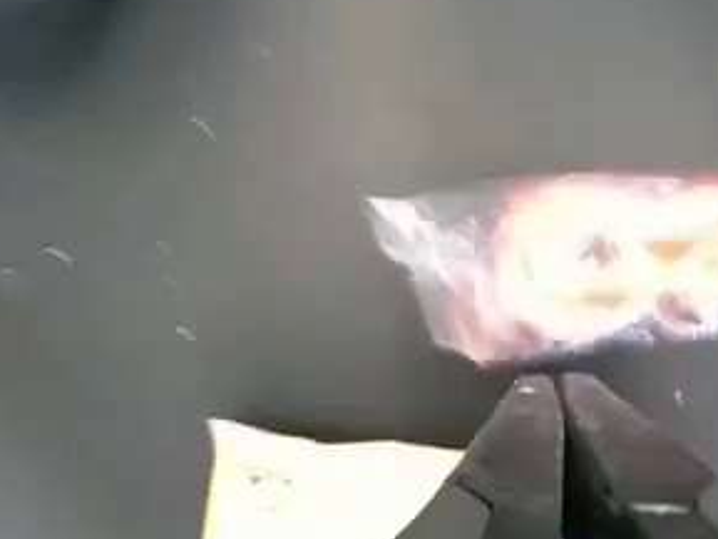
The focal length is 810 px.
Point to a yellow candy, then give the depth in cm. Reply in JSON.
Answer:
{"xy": [311, 512], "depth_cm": 13.3}

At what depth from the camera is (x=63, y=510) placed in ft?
0.502

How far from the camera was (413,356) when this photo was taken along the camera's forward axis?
0.142m

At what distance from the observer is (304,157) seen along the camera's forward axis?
0.482 ft

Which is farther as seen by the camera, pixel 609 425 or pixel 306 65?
pixel 306 65

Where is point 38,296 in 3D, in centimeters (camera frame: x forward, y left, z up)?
(15.5, 5.7, -0.5)

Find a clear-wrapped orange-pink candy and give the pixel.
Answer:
(612, 259)

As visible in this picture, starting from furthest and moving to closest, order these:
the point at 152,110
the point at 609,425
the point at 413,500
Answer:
the point at 152,110
the point at 413,500
the point at 609,425

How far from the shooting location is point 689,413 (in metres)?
0.133

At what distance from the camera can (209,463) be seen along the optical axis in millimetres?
148

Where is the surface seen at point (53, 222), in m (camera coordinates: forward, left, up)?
(0.155, 0.054, 0.008)

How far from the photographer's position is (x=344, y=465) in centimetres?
13.4

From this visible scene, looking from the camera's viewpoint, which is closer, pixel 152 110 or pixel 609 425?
pixel 609 425

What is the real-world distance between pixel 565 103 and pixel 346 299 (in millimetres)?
52

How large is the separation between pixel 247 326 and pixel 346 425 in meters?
0.025

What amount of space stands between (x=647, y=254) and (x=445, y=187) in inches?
1.45

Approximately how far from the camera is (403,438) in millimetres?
142

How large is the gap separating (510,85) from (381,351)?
5.2 cm

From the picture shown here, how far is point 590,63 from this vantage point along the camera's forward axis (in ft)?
0.452

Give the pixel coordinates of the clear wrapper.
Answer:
(513,351)
